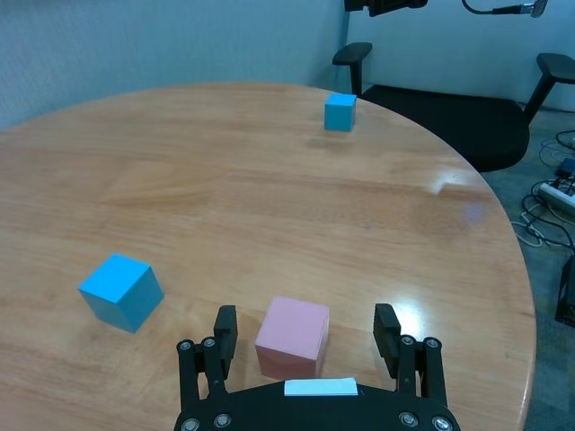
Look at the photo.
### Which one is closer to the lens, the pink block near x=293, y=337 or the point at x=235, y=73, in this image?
pink block near x=293, y=337

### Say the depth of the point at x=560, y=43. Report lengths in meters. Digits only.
1.050

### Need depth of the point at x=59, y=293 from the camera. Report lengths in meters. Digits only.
0.236

